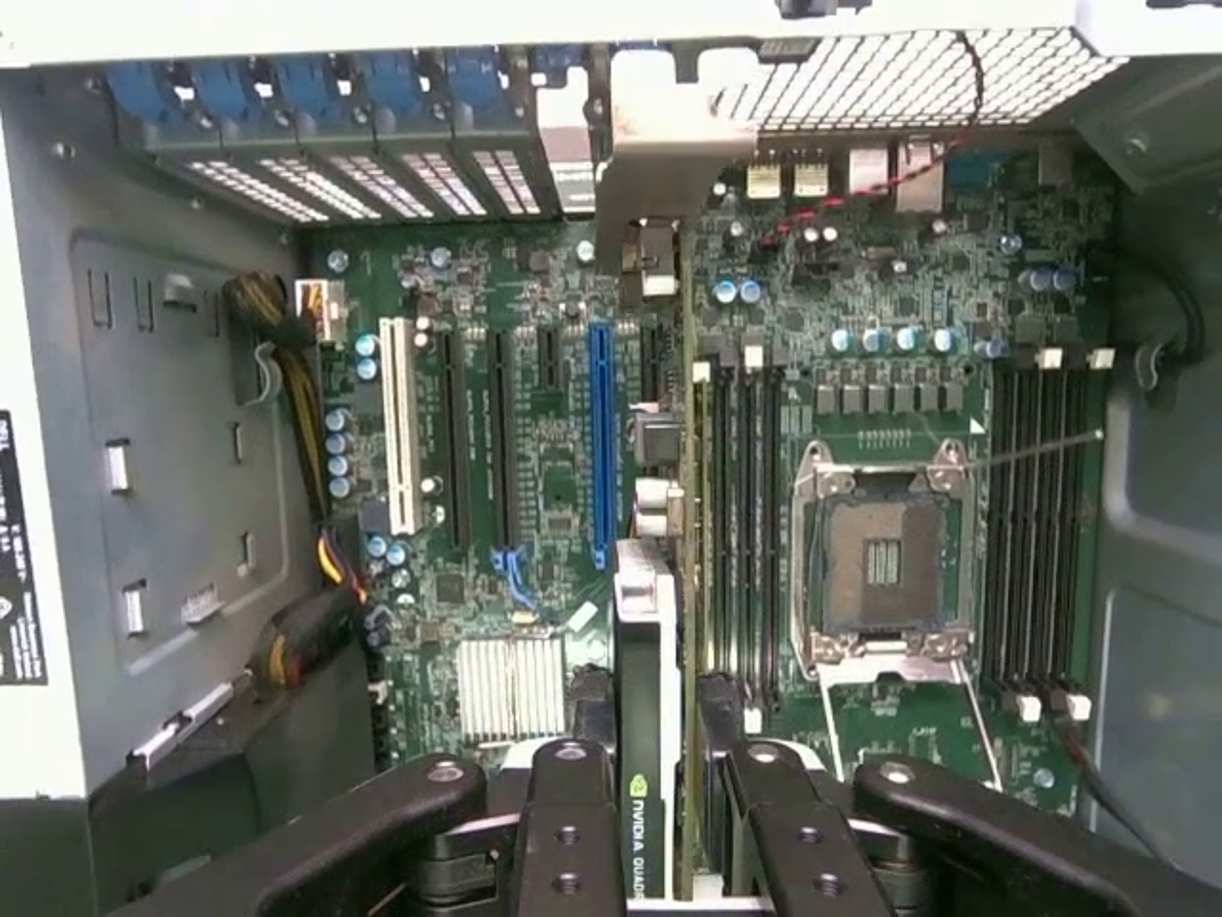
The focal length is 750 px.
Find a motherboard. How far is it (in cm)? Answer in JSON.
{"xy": [854, 405], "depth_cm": 30.1}
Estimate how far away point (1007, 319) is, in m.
0.303
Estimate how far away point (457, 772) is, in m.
0.099
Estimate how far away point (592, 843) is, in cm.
8.2
